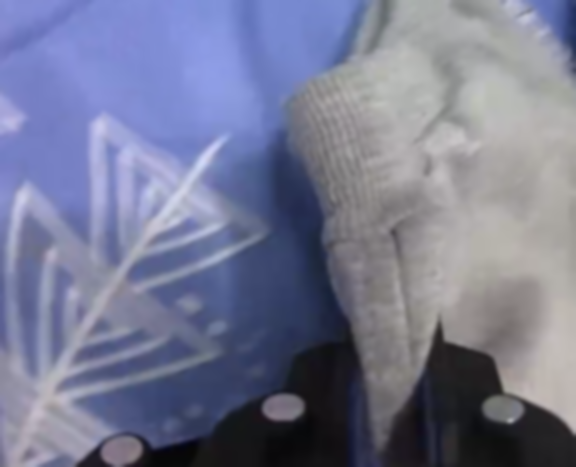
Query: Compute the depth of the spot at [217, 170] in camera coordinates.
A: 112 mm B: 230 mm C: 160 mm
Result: B
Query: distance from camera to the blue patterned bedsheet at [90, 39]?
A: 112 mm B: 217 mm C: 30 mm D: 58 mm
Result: B
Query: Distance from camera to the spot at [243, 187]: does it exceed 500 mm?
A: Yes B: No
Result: B
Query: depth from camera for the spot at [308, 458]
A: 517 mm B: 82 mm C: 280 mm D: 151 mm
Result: B
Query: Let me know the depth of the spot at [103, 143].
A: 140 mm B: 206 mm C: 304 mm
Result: B
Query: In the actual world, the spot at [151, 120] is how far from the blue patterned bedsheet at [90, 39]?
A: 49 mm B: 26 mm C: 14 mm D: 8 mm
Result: A
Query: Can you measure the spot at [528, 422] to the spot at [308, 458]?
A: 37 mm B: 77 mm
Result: A
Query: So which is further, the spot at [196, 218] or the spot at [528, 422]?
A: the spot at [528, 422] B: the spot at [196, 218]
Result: B
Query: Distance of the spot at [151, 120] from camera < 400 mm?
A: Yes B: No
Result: A
